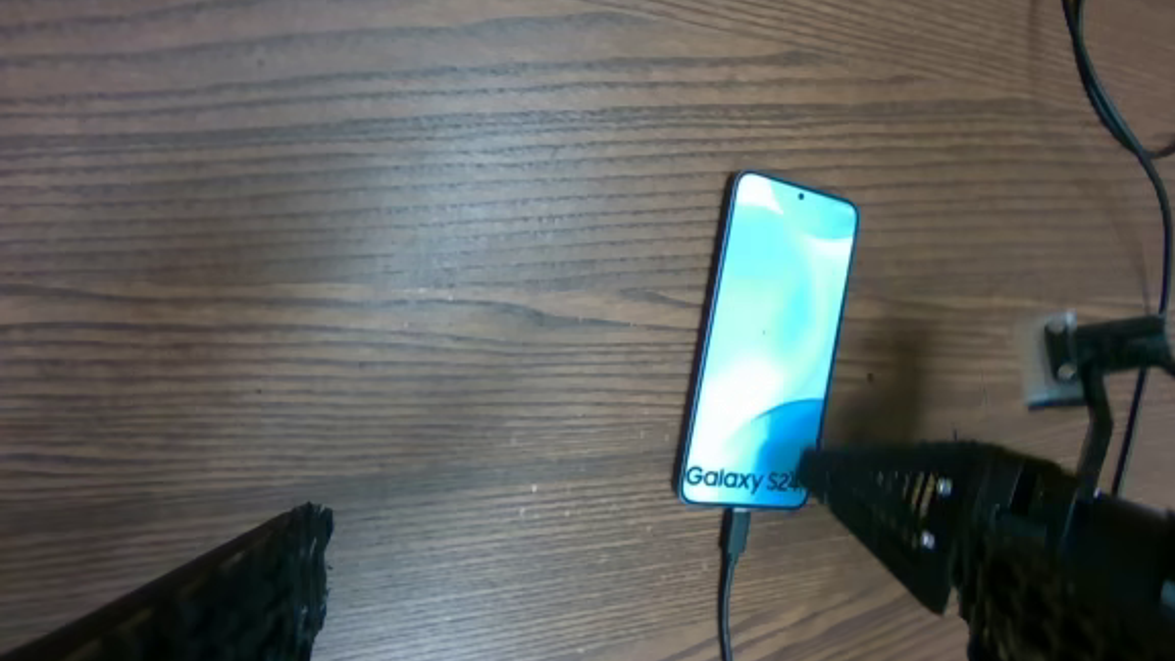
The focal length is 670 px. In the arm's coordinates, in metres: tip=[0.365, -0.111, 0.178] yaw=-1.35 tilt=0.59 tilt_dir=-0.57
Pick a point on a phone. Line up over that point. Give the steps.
Phone: pixel (763, 374)
Where the gripper would land: (447, 379)
Offset right in the image ≈ 0.145 m
Offset up in the image ≈ -0.004 m
Image right, in the arm's axes = (cos(yaw), sin(yaw)) = (cos(-1.35), sin(-1.35)) = (0.219, -0.976)
Image up, in the arm's axes = (-sin(yaw), cos(yaw)) = (0.976, 0.219)
Move = offset right * image right + offset up * image up = 0.145 * (0.219, -0.976) + (-0.004) * (0.976, 0.219) = (0.028, -0.142) m
New position = tip + move = (0.365, -0.111) + (0.028, -0.142) = (0.393, -0.253) m
Length of the move = sqrt(0.028^2 + (-0.142)^2) = 0.145 m
Lined up already (within 0.02 m)? 0.145 >= 0.02, so no
